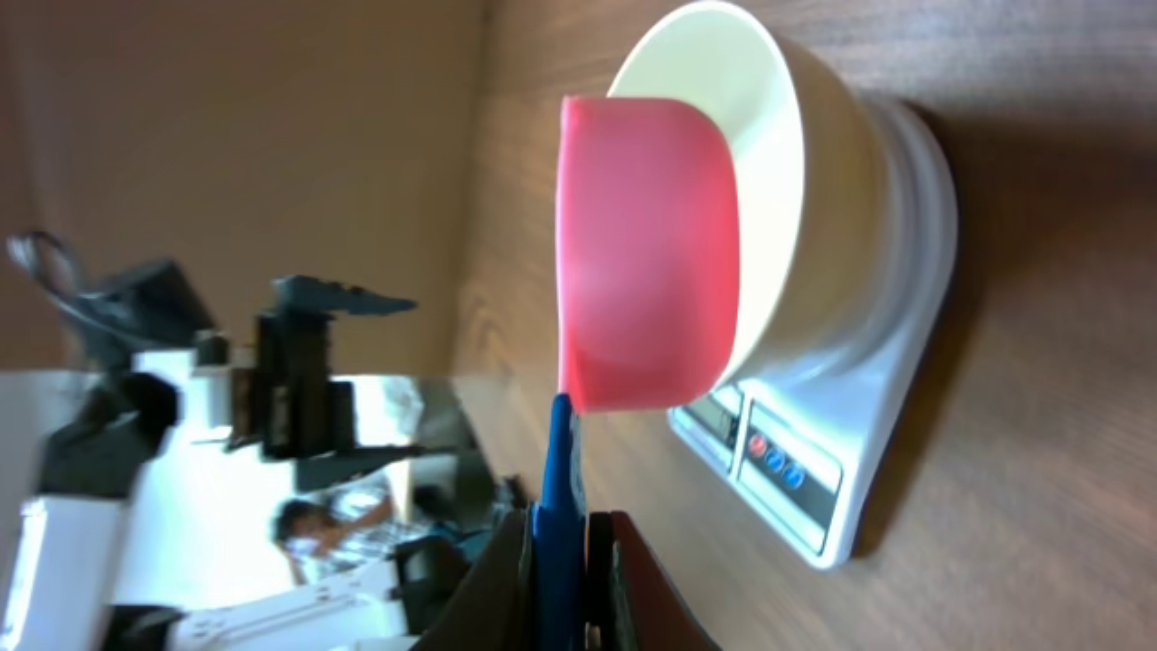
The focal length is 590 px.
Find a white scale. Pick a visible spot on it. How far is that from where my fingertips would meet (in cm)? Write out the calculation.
Where the fingertips would meet: at (571, 540), depth ≈ 9.5 cm
White scale: at (789, 433), depth ≈ 29.5 cm
Forward = object depth − fingertip depth = 29.5 − 9.5 = 20.0 cm
Right of the fingertips ≈ 11.0 cm
Down from the fingertips ≈ 2.0 cm
Straight-line distance = √(forward² + right² + down²) = √(20.0² + 11.0² + 2.0²) = 22.9 cm
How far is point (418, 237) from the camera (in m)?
0.99
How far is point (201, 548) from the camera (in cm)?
270.6
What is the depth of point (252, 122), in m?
0.83
